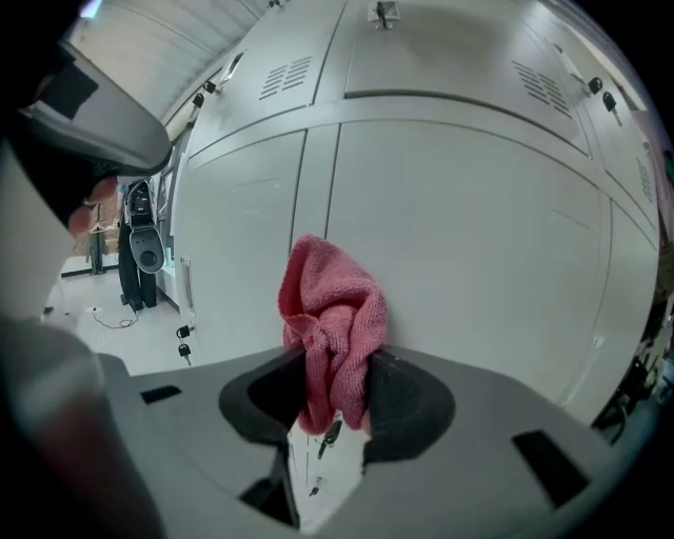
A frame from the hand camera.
<question>Depth to the cloth near (329, 305), please. [m] Just the number.</question>
<answer>0.103</answer>
<question>Range to the spot at pixel (254, 214)? [m] Just the number.</question>
<answer>0.139</answer>
<question>Is the spot at pixel (328, 364) more than 0.2m from where the picture was taken? Reply YES or NO.</question>
<answer>NO</answer>
<question>Range to the spot at pixel (409, 215)? [m] Just the number.</question>
<answer>0.096</answer>
<question>Give me the difference in range between the spot at pixel (318, 185) and the spot at pixel (472, 198), the first being farther. [m] Just the number.</question>
<answer>0.034</answer>
